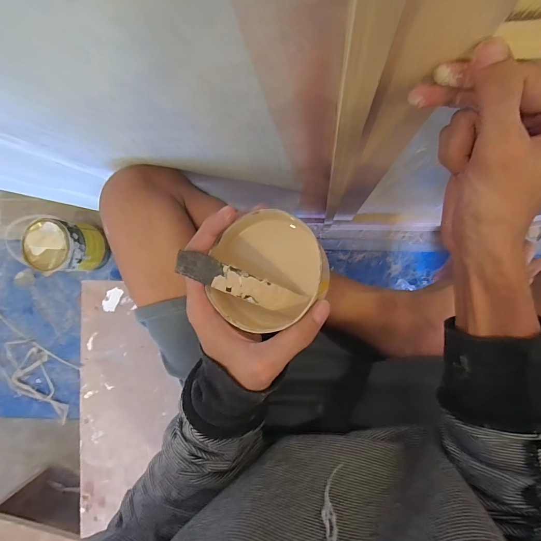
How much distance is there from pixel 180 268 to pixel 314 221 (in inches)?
34.34

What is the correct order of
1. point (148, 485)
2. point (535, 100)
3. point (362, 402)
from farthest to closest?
1. point (362, 402)
2. point (148, 485)
3. point (535, 100)

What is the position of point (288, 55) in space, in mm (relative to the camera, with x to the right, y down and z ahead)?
(11, -128, 203)

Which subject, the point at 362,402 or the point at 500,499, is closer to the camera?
the point at 500,499

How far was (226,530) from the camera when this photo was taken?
0.781 ft

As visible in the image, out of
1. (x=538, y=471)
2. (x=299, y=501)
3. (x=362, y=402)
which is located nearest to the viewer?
(x=538, y=471)

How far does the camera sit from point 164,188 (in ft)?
1.378

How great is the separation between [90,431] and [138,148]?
1.507ft

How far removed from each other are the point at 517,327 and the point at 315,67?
0.215 meters

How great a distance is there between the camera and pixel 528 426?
228mm

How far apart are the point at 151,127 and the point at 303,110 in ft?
0.478

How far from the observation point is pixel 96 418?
1.827 feet

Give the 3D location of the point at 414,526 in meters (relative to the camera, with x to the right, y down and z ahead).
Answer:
(0.098, 0.175, 0.232)

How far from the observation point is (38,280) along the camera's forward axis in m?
1.226

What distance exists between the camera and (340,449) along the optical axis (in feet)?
1.013

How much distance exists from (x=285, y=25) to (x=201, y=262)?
14.7cm

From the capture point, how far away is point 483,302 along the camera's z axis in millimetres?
230

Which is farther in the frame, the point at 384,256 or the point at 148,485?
the point at 384,256

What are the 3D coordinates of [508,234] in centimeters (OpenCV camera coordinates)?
(14.1, -2.1, 20.1)

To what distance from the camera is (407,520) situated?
0.242m

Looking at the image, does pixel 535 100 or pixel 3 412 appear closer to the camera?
pixel 535 100

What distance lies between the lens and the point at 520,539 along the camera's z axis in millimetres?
234

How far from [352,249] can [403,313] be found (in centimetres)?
65.1
